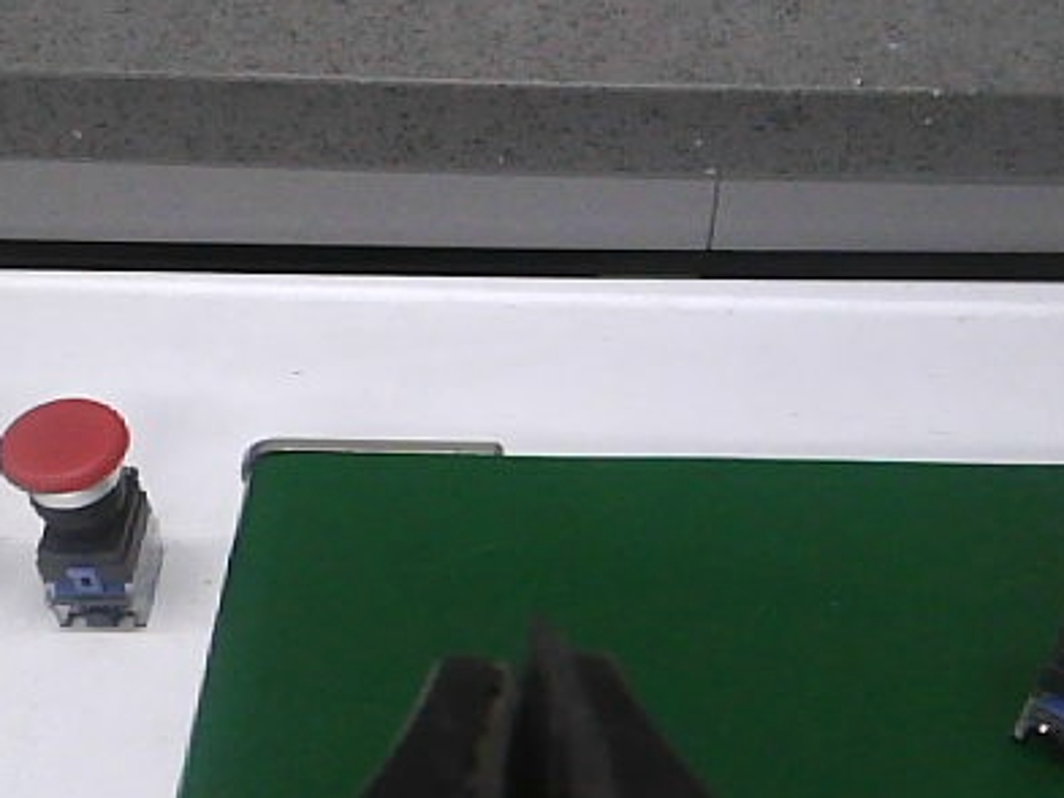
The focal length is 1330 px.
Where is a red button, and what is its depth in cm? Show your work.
Location: (66, 443)
Edge pixels: (1, 446), (126, 446)
Size in pixels = 126 - 1 = 125 px
True size ~ 3.7 cm
Depth = focal length * true size / size in pixels = 1330 * 3.7 / 125 = 39.4 cm
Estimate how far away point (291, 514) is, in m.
0.392
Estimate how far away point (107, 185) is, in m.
0.548
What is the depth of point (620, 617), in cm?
36.7
